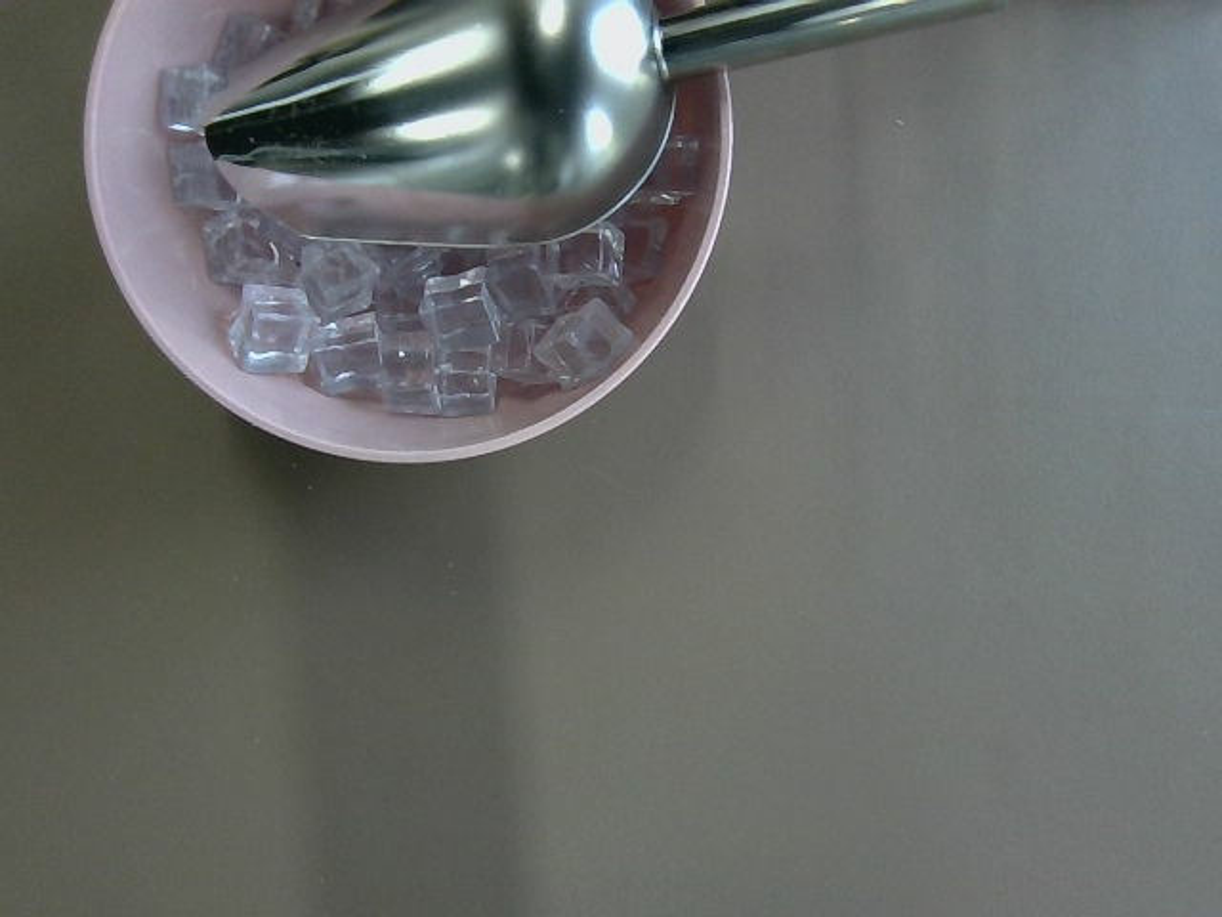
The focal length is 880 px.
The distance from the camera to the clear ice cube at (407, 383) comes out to 0.329 meters.
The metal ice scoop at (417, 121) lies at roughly 0.273 meters from the camera.
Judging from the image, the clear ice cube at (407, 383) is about 0.032 meters long.
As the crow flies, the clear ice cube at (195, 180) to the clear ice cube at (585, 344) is 0.149 meters.
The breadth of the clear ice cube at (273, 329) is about 0.028 meters.
